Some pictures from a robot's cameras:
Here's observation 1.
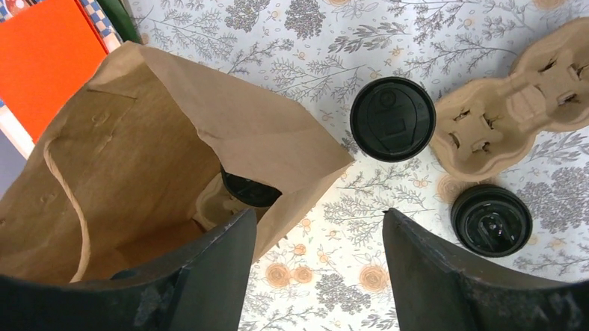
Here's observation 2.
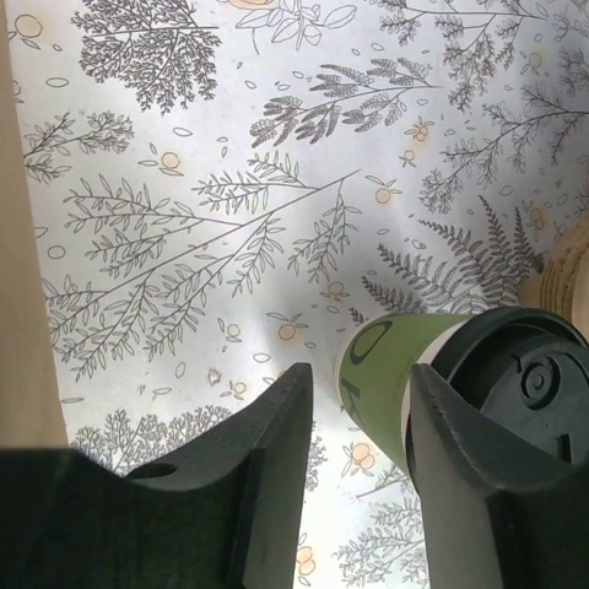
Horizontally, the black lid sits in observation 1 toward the right.
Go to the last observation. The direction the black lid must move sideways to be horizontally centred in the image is left.
